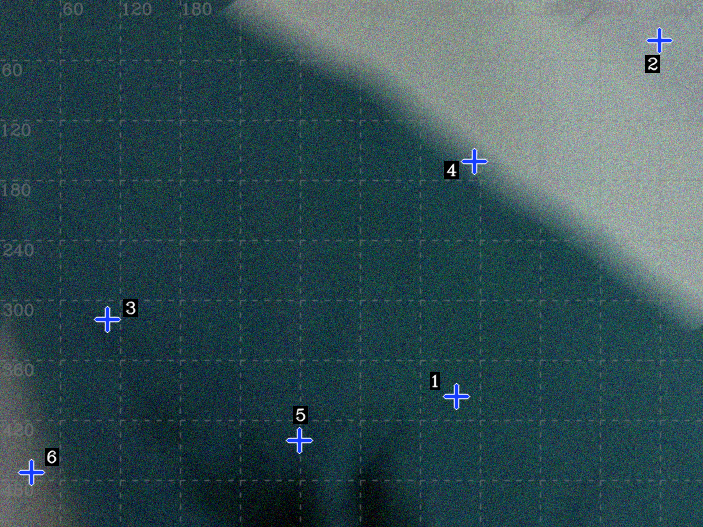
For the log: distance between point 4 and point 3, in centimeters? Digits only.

30.2

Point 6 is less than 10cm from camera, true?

No.

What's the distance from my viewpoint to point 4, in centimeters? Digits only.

55.9

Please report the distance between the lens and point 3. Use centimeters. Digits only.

29.4

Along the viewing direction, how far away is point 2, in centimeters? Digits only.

96.1

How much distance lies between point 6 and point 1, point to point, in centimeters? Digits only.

18.7

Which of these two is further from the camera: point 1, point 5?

point 1

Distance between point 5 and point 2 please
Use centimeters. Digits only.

74.8

